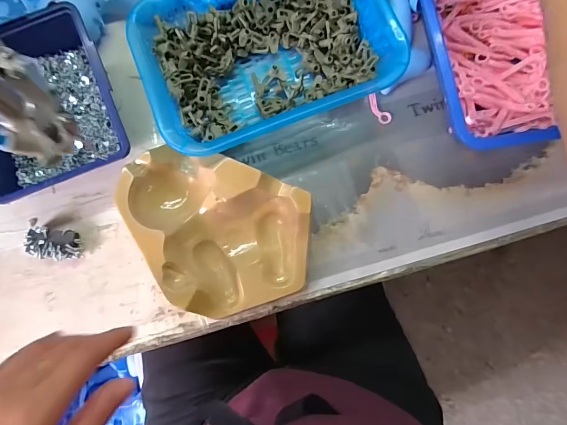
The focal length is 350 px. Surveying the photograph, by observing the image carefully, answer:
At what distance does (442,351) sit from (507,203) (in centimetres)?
82.6

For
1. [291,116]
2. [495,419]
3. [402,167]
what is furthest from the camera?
[495,419]

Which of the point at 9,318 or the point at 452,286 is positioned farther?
the point at 452,286

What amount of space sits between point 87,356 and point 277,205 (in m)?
0.20

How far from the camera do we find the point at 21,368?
0.21 m

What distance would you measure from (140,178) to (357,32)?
27.7 cm

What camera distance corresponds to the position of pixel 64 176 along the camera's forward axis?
0.33 m

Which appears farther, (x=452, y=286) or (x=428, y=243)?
(x=452, y=286)

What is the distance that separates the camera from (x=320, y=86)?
0.38m

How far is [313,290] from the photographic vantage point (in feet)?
1.21

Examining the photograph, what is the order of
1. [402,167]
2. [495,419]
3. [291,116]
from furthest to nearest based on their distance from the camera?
[495,419] > [402,167] > [291,116]

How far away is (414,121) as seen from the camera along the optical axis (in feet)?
1.31

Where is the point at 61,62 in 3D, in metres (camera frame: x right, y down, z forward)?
(-0.238, -0.162, 0.353)

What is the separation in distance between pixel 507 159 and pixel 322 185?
0.667ft

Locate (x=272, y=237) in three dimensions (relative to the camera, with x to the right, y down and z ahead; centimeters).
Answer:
(-1.2, 2.3, 35.5)

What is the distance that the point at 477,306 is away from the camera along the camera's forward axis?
1086 mm

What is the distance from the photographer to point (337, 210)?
384 millimetres

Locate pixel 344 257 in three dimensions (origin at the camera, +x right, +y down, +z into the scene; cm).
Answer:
(6.2, 4.5, 37.8)

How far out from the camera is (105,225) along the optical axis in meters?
0.37

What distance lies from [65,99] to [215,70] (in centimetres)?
16.4

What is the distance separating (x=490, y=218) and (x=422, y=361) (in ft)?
2.77

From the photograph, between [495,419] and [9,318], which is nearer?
[9,318]

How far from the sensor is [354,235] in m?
0.38
